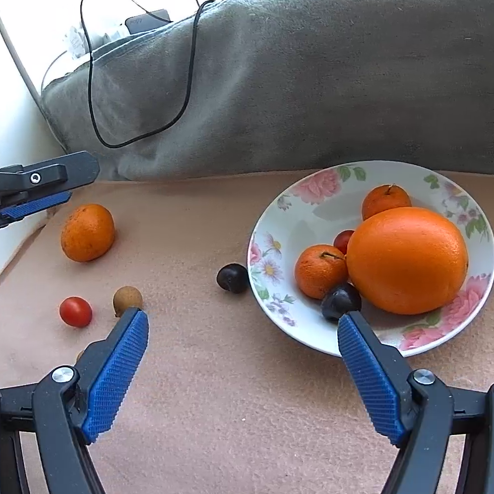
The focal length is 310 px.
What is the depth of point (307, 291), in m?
0.20
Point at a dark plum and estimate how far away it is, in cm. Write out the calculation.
Location: (340, 301)
Opposite edges: (321, 314), (357, 292)
Size in pixels = sqrt((357 - 321)^2 + (314 - 292)^2) = 42 px
True size: about 2.5 cm
Depth = focal length * true size / size in pixels = 310 * 2.5 / 42 = 18.5 cm
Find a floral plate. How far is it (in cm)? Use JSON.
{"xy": [317, 214], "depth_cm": 25.0}
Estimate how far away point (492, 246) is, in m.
0.15
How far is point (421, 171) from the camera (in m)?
0.22
